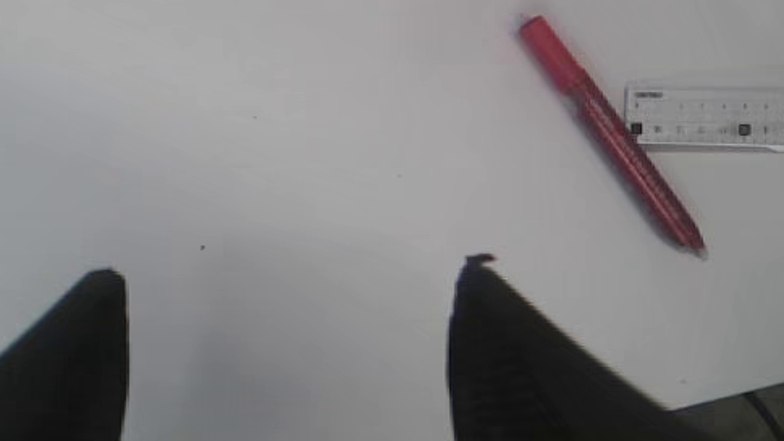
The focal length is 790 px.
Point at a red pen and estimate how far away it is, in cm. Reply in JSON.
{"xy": [571, 78], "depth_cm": 34.3}
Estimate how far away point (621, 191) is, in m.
0.359
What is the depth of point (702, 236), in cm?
35.8
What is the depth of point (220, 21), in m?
0.328
